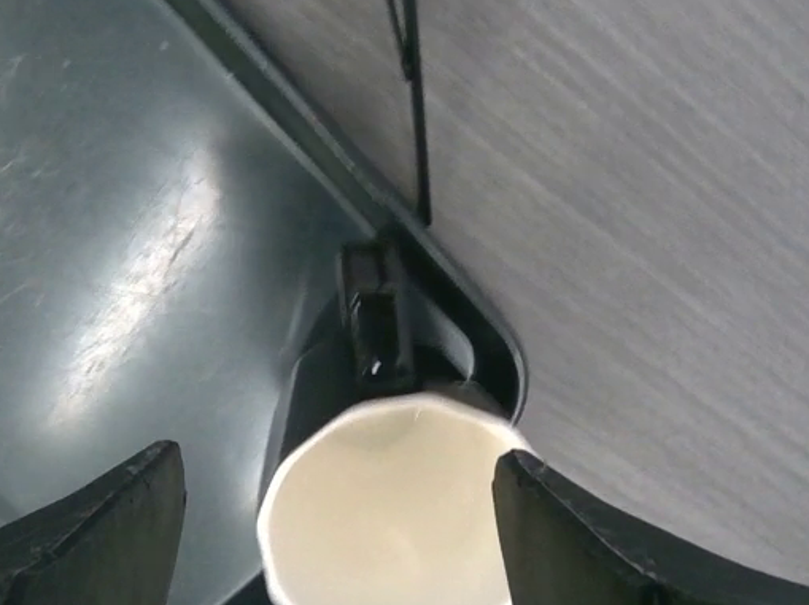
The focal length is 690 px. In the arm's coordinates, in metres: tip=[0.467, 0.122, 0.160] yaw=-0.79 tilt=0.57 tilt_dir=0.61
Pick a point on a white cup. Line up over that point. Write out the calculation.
White cup: pixel (375, 521)
Where the gripper would land: (324, 402)
Gap right in the image ≈ 0.015 m
Gap up in the image ≈ -0.043 m
Image right, in the arm's axes = (cos(yaw), sin(yaw)) = (cos(-0.79), sin(-0.79)) = (0.704, -0.710)
Image up, in the arm's axes = (-sin(yaw), cos(yaw)) = (0.710, 0.704)
Move = gap right × image right + gap up × image up = 0.015 × (0.704, -0.710) + (-0.043) × (0.710, 0.704) = (-0.020, -0.041) m
New position = tip + move = (0.467, 0.122) + (-0.020, -0.041) = (0.447, 0.081) m
Distance to move = √((-0.020)² + (-0.041)²) = 0.046 m
Lined up before the move (within 0.02 m)? 0.046 ≥ 0.02, so no
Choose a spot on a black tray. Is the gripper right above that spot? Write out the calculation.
Black tray: pixel (29, 196)
Where the gripper would land: (324, 402)
Gap right in the image ≈ -0.103 m
Gap up in the image ≈ 0.048 m
Image right, in the arm's axes = (cos(yaw), sin(yaw)) = (cos(-0.79), sin(-0.79)) = (0.704, -0.710)
Image up, in the arm's axes = (-sin(yaw), cos(yaw)) = (0.710, 0.704)
Move = gap right × image right + gap up × image up = -0.103 × (0.704, -0.710) + 0.048 × (0.710, 0.704) = (-0.038, 0.107) m
New position = tip + move = (0.467, 0.122) + (-0.038, 0.107) = (0.429, 0.229) m
Distance to move = √((-0.038)² + 0.107²) = 0.114 m
Lined up (within 0.02 m)? 0.114 ≥ 0.02, so no
